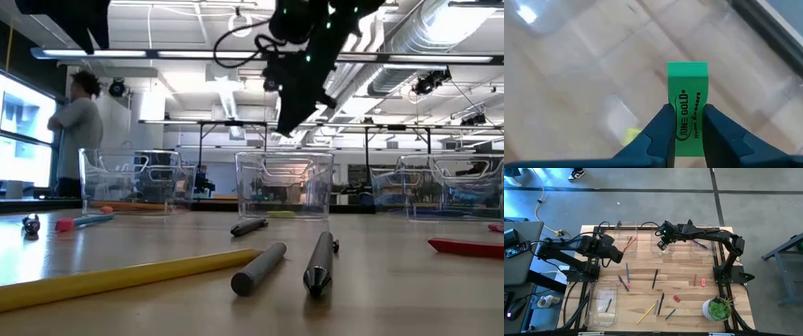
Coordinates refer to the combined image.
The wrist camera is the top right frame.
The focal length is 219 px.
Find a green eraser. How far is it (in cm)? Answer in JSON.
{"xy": [687, 106], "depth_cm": 10.1}
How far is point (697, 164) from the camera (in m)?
0.246
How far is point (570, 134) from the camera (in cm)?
24.7
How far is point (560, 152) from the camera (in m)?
0.242
